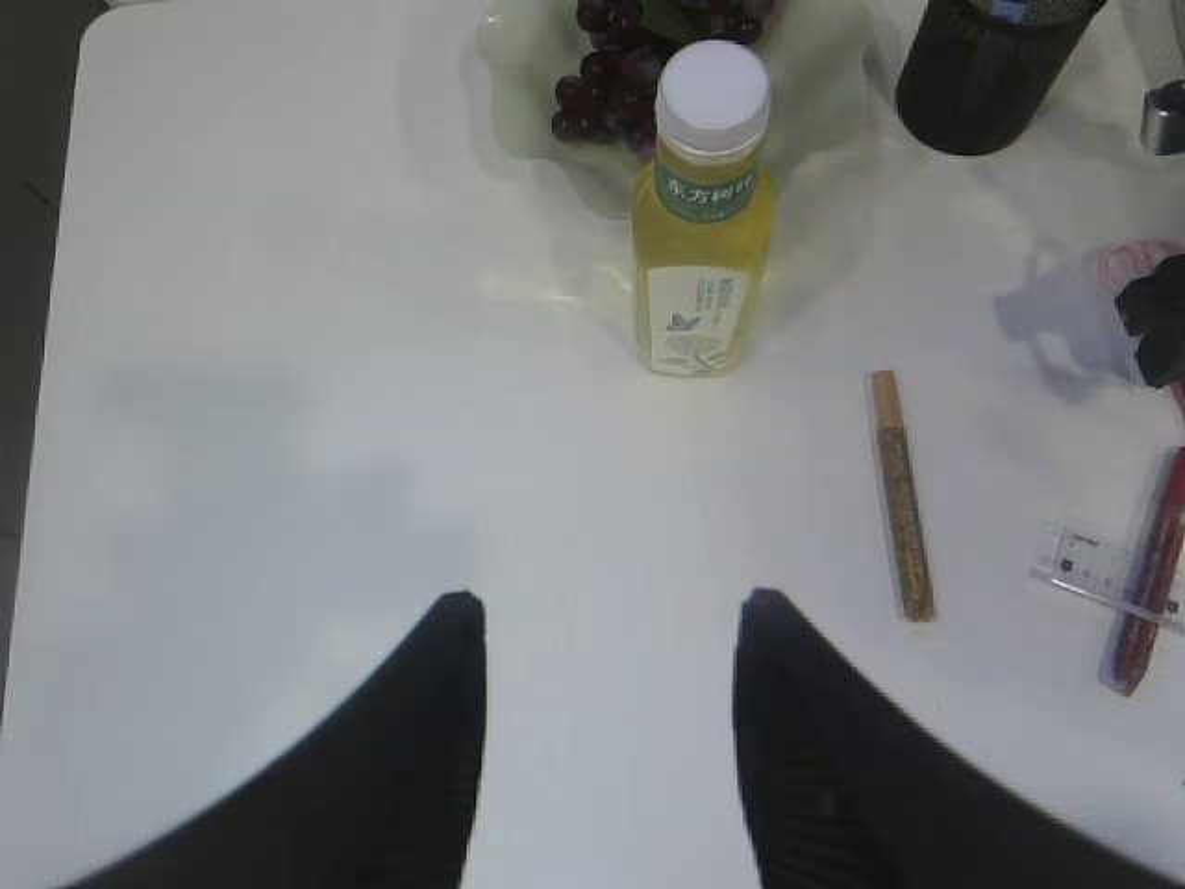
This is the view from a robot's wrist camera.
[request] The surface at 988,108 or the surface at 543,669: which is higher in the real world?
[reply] It's the surface at 988,108.
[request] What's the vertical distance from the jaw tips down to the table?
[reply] The tips are 33.9 cm up.
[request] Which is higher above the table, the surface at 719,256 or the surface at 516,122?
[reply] The surface at 719,256 is higher.
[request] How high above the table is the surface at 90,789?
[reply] It's 0.0 cm up.
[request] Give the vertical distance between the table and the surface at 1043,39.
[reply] It's 9.2 cm up.
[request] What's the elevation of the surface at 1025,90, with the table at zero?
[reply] It's 5.3 cm up.
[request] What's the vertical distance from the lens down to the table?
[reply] It's 46.3 cm up.
